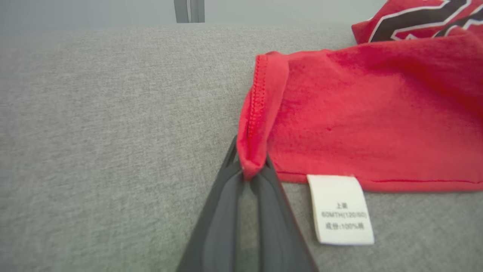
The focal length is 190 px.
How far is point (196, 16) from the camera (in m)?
0.510
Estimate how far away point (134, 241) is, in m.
0.074
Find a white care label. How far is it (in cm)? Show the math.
Location: (342, 210)
Edge pixels: (336, 175), (346, 245)
Apparent size = sqrt((346 - 336)^2 + (245 - 175)^2) = 71 px
Real size: about 3.2 cm
Depth = focal length * real size / apparent size = 190 * 3.2 / 71 = 8.6 cm
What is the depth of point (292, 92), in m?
0.122
